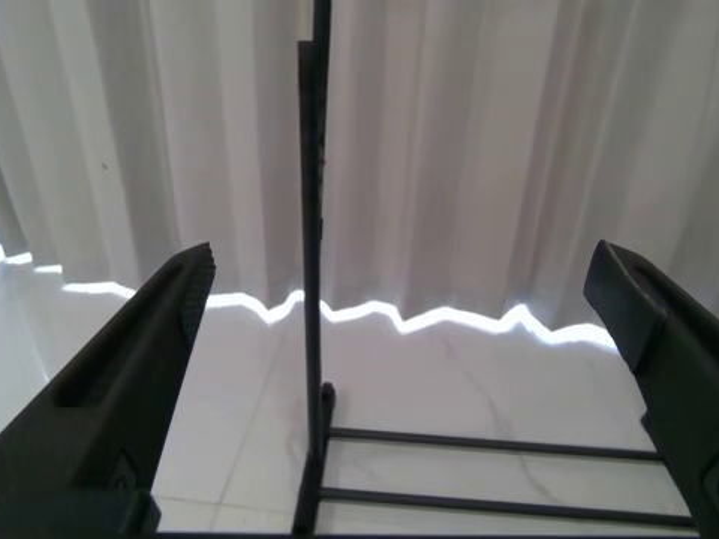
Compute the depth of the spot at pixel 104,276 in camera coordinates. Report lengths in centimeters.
I'd say 142 cm.
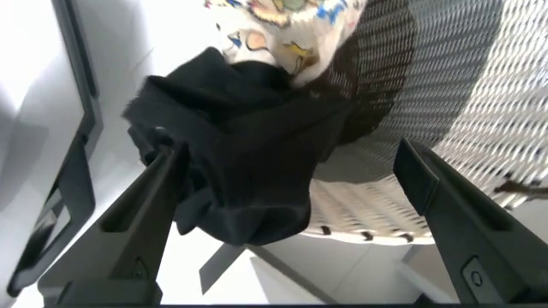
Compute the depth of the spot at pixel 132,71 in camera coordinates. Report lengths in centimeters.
I'd say 57 cm.
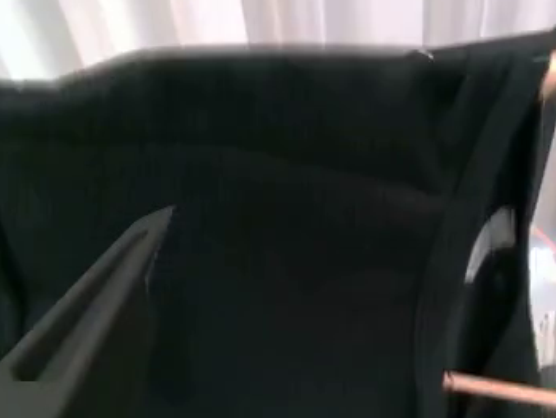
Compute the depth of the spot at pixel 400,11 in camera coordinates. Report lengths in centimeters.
I'd say 104 cm.
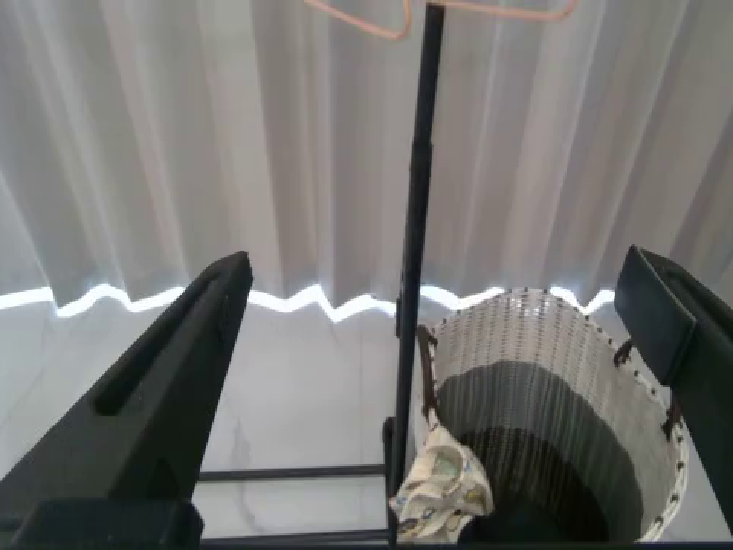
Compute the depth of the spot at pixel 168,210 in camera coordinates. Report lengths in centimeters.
I'd say 125 cm.
